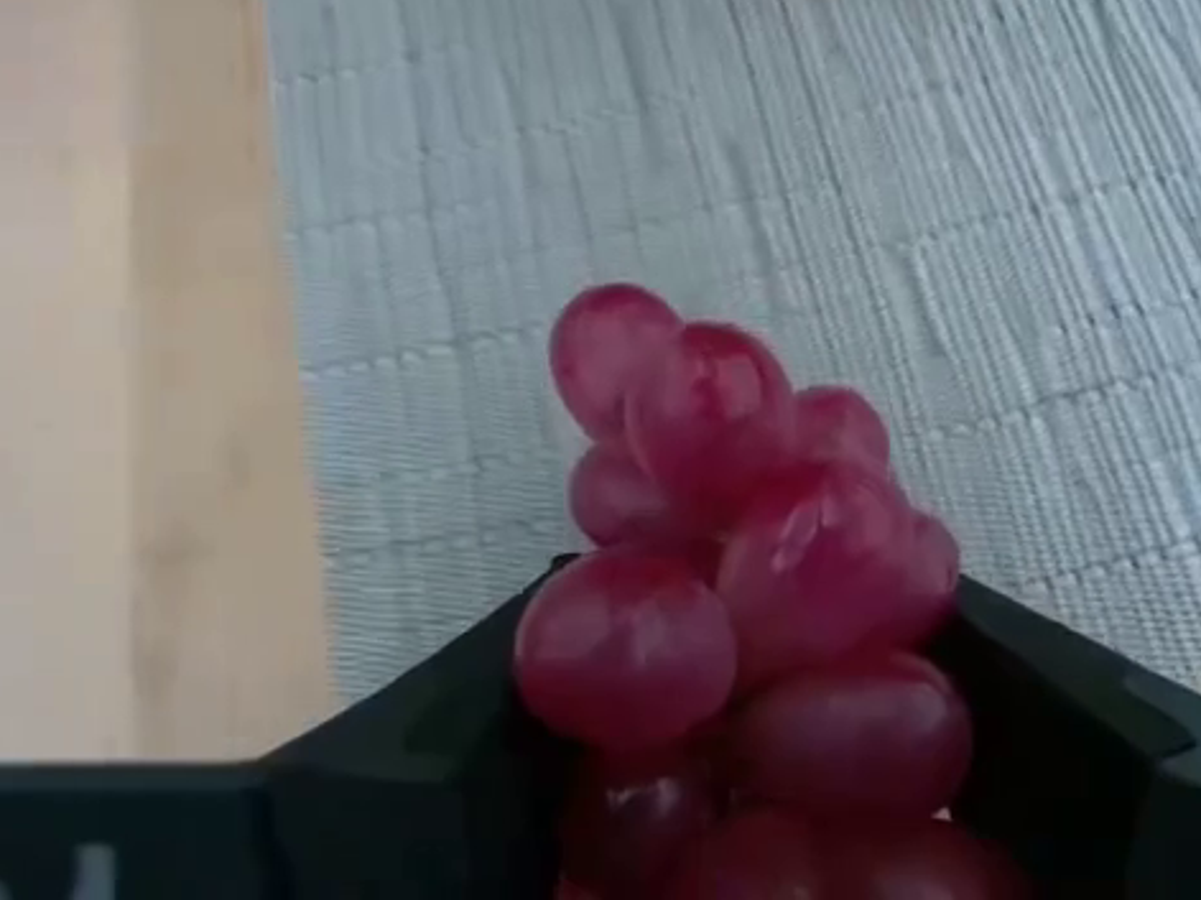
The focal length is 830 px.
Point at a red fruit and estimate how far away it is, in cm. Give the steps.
Pixel: (625, 643)
Edge pixels: (524, 699), (720, 601)
Size in pixels = √((720 - 524)² + (699 - 601)²) = 219 px
Real size ≈ 2.0 cm
Distance = focal length × real size / size in pixels = 830 × 2.0 / 219 = 7.6 cm
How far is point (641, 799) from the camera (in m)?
0.078
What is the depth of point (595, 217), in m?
0.129
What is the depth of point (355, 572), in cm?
11.9
